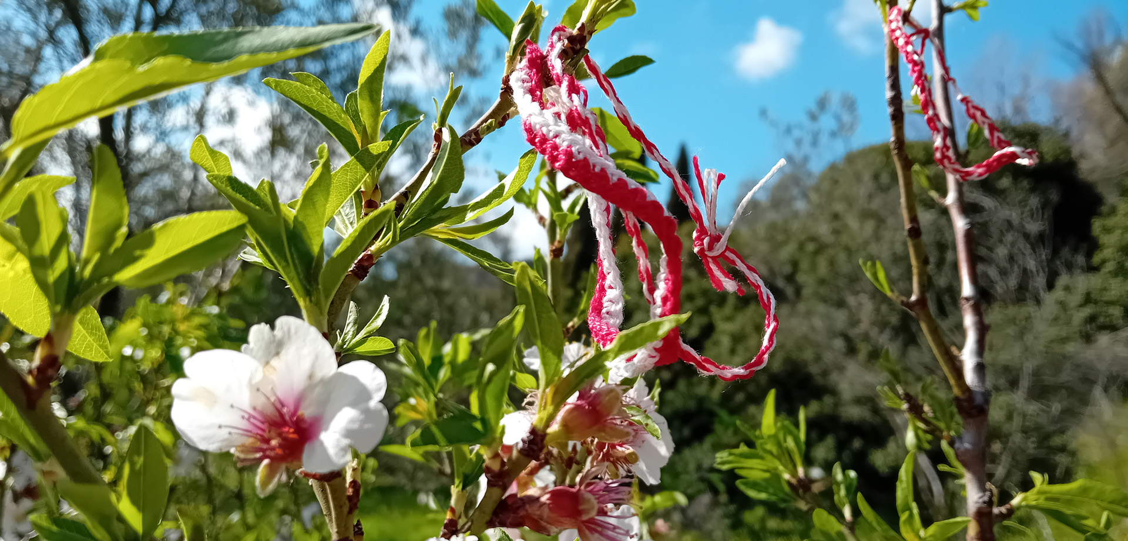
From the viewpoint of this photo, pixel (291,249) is 12.9 centimetres away.
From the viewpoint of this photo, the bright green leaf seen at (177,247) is 11.6 centimetres away.
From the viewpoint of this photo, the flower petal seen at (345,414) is 12.4 centimetres away.
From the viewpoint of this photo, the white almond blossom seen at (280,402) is 13.0 centimetres away.
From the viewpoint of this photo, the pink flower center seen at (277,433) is 13.0 centimetres away.
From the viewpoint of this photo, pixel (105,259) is 11.6 centimetres away.
